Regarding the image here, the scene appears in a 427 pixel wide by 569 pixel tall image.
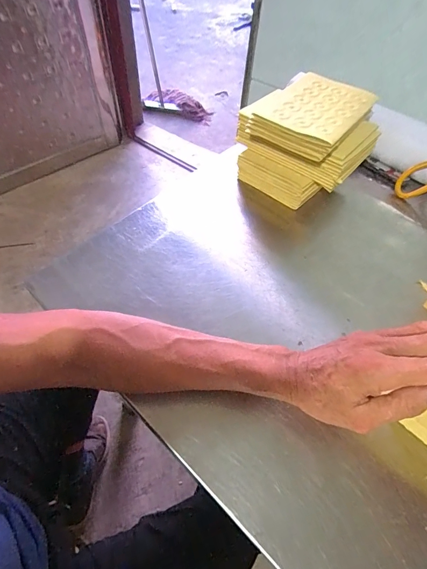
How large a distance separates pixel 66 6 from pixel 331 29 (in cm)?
99.5

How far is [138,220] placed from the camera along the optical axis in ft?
1.61

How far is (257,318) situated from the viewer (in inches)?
16.12

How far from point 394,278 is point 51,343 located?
44.4 centimetres

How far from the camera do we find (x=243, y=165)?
0.53m

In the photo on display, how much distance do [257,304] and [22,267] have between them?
4.020 feet

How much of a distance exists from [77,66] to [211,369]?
5.133ft

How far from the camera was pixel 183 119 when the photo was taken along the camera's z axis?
2.06 m

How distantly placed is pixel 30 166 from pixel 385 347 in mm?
1671

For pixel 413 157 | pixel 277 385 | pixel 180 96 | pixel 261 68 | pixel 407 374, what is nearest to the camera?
pixel 407 374

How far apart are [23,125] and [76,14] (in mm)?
497

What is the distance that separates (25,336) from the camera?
0.900ft

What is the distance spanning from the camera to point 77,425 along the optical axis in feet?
2.22

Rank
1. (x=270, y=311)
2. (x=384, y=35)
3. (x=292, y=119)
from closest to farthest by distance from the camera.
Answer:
(x=270, y=311) < (x=292, y=119) < (x=384, y=35)

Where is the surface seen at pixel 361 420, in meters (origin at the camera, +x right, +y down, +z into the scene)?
(0.122, 0.112, 0.274)

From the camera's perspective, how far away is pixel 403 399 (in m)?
0.27

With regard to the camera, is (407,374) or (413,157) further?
(413,157)

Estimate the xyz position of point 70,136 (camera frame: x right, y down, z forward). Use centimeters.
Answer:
(-71.6, -73.9, 151.5)

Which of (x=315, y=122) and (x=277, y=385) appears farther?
(x=315, y=122)

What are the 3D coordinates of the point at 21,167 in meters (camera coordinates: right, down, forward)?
(-0.909, -0.554, 1.427)

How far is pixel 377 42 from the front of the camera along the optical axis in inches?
32.58

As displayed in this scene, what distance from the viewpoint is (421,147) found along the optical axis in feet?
1.94

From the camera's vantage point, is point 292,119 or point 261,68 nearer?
point 292,119
